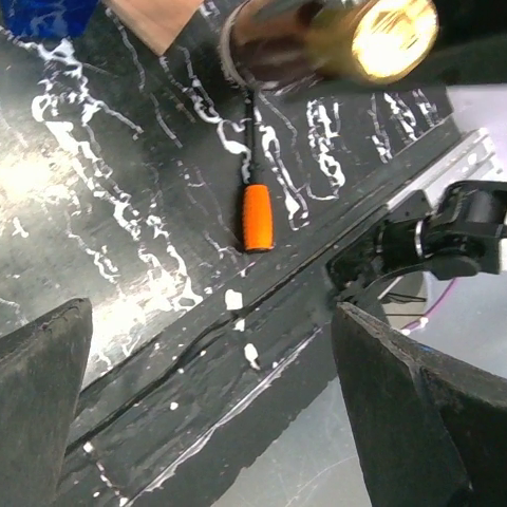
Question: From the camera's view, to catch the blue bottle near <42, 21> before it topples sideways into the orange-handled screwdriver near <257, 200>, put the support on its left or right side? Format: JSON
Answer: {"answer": "right"}

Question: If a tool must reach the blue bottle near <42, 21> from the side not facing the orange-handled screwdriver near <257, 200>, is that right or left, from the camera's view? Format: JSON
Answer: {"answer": "left"}

